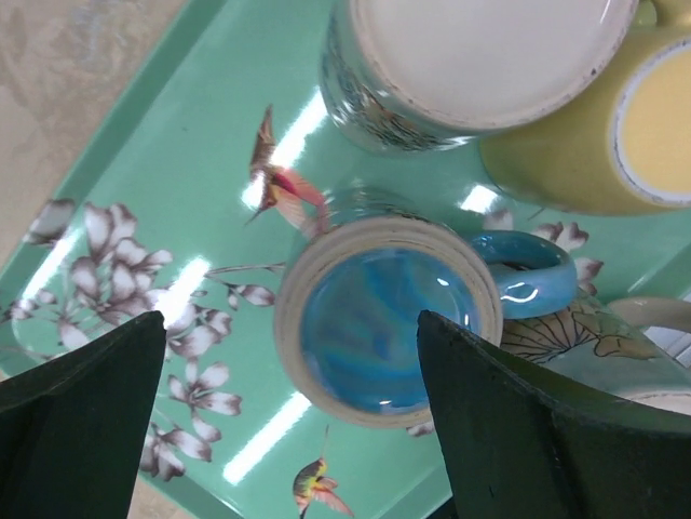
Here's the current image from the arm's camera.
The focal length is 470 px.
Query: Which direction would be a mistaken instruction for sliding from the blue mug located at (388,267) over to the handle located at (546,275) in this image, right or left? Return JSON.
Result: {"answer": "left"}
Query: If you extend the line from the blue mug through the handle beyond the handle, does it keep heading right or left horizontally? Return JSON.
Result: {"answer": "right"}
